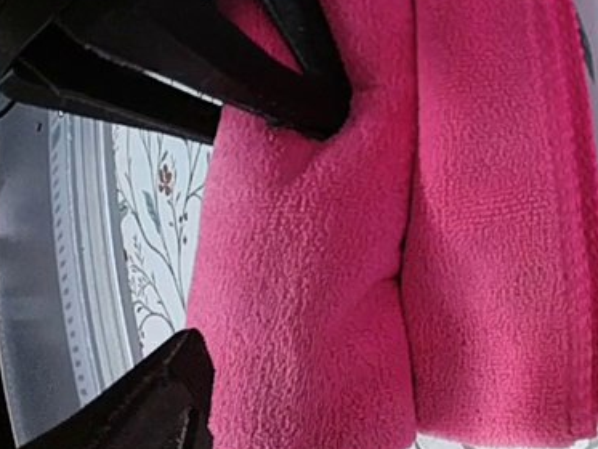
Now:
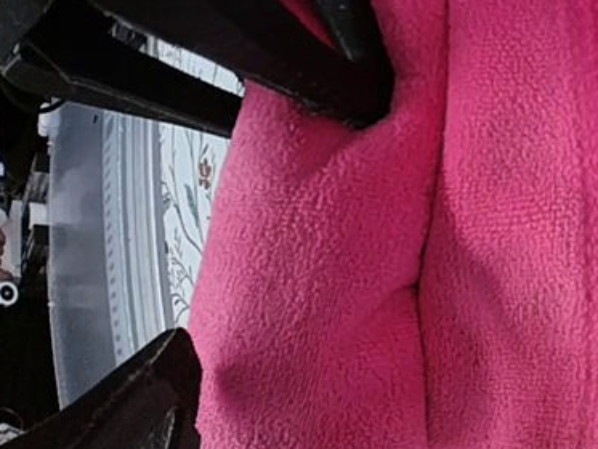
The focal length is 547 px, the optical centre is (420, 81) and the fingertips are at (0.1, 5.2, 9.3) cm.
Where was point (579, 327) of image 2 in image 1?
[559, 304]
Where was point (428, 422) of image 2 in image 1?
[418, 402]
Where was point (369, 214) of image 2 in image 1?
[348, 213]
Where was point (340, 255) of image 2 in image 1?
[325, 252]
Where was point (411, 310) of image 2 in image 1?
[393, 299]
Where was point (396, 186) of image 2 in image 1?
[371, 186]
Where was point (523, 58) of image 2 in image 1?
[497, 67]
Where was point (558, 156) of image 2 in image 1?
[532, 153]
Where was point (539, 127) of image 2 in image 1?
[513, 128]
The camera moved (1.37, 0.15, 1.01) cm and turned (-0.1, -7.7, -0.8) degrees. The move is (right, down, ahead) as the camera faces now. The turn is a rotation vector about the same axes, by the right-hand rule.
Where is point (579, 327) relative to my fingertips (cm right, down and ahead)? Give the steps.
Match in image 1: (559, 304)
Lens distortion: large, but it has little effect on this depth
With the camera's turn undone = (559, 304) rotated by (0.1, 7.7, 0.8) degrees = (637, 315)
Parallax in x = 637 − 579 = 58 px
Pixels from centre = 637 − 420 = 217 px
Depth = (focal length × move right − pixels from centre × move ahead) / parallax = (547 × 1.37 − 217 × 1.01) / 58 = (749.39 − 219.17) / 58 = 530.22 / 58 = 9.1 cm
Right of the camera ≈ 2.9 cm
Down from the camera ≈ 4.6 cm
Offset = (right, down, depth) − fingertips = (2.9, 4.6, 9.1) − (0.1, 5.2, 9.3) = (2.8, -0.6, -0.2) cm
Between the fingers? maybe
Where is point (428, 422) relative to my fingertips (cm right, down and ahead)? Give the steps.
Match in image 1: (418, 402)
Lens distortion: large, but it has little effect on this depth
With the camera's turn undone = (418, 402) rotated by (0.1, 7.7, 0.8) degrees = (487, 404)
Parallax in x = 487 − 428 = 59 px
Pixels from centre = 487 − 420 = 67 px
Depth = (focal length × move right − pixels from centre × move ahead) / parallax = (547 × 1.37 − 67 × 1.01) / 59 = (749.39 − 67.67) / 59 = 681.72 / 59 = 11.6 cm
Right of the camera ≈ 0.2 cm
Down from the camera ≈ 8.4 cm
Offset = (right, down, depth) − fingertips = (0.2, 8.4, 11.6) − (0.1, 5.2, 9.3) = (0.1, 3.2, 2.3) cm
Between the fingers? no
